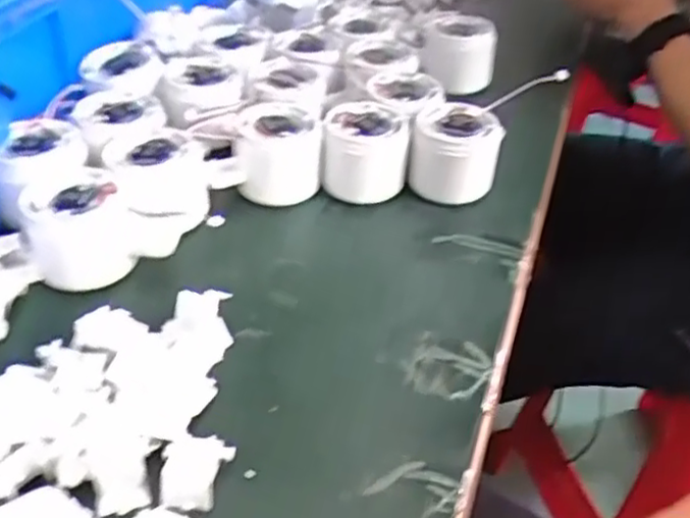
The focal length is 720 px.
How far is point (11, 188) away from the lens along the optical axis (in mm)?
420

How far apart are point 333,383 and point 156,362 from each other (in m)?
0.092

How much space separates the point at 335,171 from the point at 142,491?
249 millimetres

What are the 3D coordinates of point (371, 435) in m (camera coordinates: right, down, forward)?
(0.013, 0.086, 0.349)

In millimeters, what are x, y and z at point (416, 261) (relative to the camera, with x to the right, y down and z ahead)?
(47, 2, 476)

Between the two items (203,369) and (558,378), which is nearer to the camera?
(203,369)

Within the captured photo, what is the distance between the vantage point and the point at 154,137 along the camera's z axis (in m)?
0.453

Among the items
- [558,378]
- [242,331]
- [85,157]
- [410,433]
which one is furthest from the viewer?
[558,378]

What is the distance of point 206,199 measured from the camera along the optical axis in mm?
458

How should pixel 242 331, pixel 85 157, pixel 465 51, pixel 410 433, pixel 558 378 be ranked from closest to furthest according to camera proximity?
pixel 410 433
pixel 242 331
pixel 85 157
pixel 465 51
pixel 558 378

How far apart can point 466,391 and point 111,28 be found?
37.5cm

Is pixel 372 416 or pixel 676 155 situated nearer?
pixel 372 416

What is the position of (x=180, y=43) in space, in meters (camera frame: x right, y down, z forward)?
(-0.128, -0.168, 0.559)

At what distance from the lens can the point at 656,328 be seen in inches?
37.90

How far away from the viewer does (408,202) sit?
498 millimetres

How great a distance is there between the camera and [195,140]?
0.452 m

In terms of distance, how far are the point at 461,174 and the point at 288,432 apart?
0.224 metres

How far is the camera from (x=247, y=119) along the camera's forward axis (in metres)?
0.478

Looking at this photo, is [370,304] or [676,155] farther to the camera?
[676,155]

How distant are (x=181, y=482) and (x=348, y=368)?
0.338 feet

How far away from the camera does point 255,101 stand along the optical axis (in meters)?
0.513

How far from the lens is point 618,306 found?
942mm

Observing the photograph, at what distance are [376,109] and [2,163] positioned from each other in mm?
244
